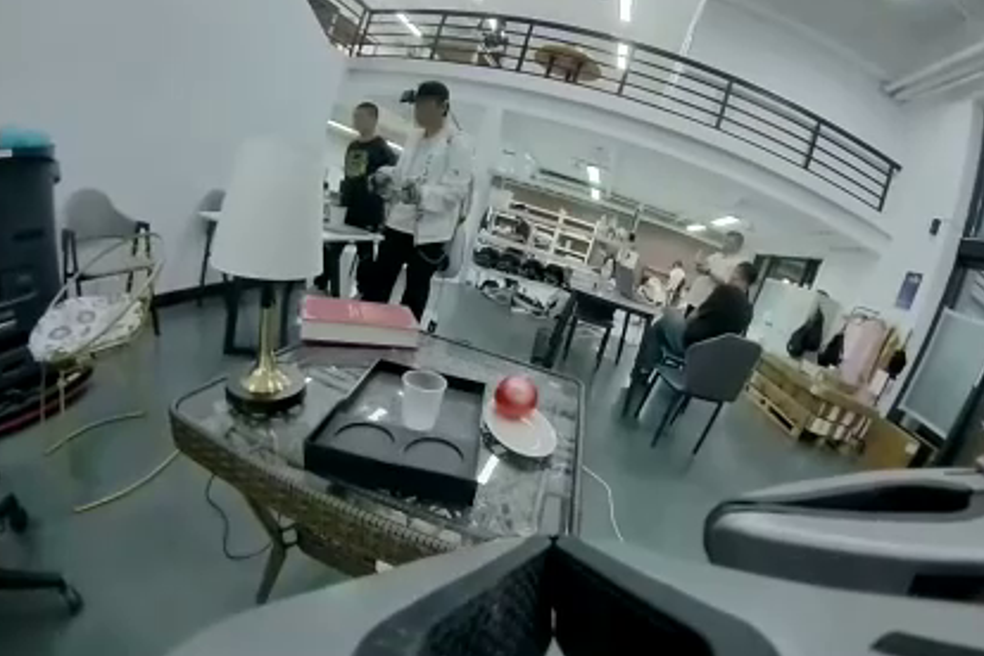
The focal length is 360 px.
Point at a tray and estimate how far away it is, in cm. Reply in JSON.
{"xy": [362, 443], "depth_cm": 44.6}
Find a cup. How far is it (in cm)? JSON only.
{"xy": [421, 386], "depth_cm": 55.4}
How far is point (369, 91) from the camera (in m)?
3.966
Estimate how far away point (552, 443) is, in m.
0.603
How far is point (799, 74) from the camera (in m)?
3.183
